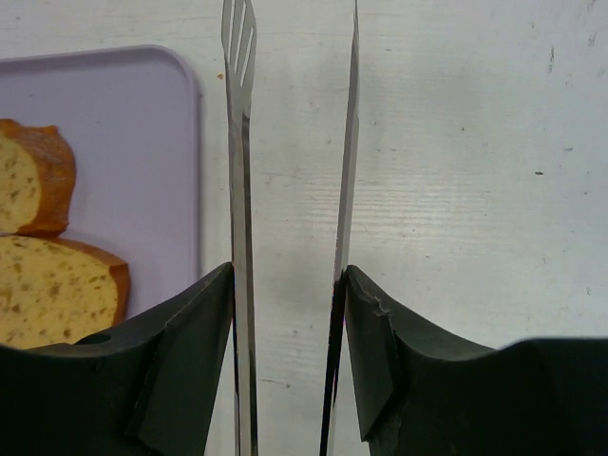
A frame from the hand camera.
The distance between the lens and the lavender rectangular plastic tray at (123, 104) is 25.8 cm.
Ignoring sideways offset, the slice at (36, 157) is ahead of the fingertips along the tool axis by 10.9 cm.
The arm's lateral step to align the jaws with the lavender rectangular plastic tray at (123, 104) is 12.1 cm left.
